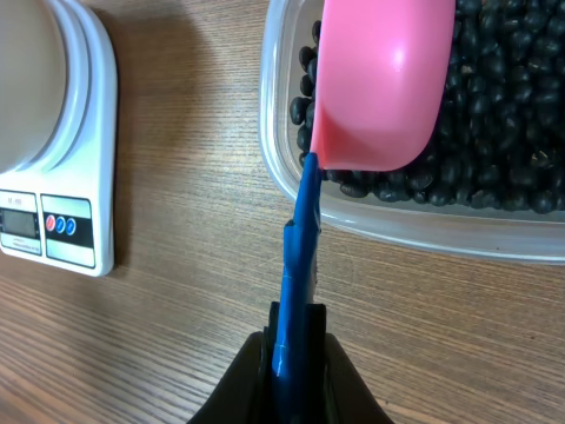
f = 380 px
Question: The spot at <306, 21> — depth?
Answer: 15.4cm, roughly.

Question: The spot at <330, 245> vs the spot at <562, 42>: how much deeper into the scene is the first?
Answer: Roughly 7.1cm.

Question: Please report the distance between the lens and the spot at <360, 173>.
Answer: Around 15.8cm.

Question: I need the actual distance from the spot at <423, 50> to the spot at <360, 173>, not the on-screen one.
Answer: I'd say 5.8cm.

